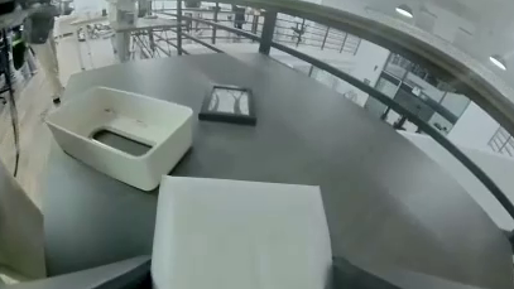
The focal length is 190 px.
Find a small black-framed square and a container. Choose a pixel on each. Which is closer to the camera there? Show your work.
Small black-framed square: at (226, 105), depth ≈ 40.6 cm
Container: at (133, 164), depth ≈ 20.4 cm
Comparison: 20.4 < 40.6
Closer to the camera: container
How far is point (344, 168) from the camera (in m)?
0.340
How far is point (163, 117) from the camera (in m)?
0.303
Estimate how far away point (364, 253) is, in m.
0.224
